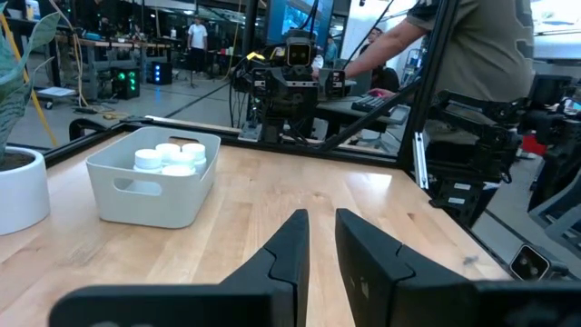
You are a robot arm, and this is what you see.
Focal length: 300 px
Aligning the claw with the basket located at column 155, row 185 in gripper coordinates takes 17.9 cm left and 8.9 cm down.
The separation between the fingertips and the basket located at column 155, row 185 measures 30.5 cm.
